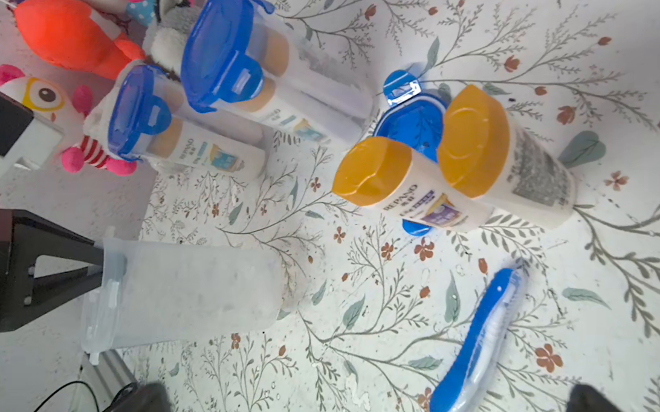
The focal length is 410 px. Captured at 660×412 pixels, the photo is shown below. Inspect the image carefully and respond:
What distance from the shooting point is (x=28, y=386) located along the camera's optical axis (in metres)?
0.763

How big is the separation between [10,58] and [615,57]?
780mm

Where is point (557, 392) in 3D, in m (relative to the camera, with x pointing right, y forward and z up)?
(0.130, 0.225, -0.099)

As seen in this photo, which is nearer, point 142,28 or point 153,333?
point 153,333

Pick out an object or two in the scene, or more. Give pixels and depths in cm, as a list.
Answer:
- plush toys [69,31]: 61.1 cm

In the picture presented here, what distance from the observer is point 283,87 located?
0.303 metres

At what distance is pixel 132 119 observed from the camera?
1.281 ft

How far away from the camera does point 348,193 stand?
205mm

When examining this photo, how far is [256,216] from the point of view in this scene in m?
0.482

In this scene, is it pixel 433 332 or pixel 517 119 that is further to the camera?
pixel 433 332

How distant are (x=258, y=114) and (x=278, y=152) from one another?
15.8 centimetres

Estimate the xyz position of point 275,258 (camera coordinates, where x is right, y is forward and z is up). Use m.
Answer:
(-0.052, 0.412, -0.047)

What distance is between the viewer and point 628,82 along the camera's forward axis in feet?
0.721

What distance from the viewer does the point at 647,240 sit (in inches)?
8.00

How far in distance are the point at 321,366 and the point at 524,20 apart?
1.009 ft

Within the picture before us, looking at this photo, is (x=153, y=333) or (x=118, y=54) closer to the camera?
(x=153, y=333)

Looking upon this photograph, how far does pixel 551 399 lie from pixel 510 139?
0.152 metres

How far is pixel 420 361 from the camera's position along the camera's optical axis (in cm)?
29.4
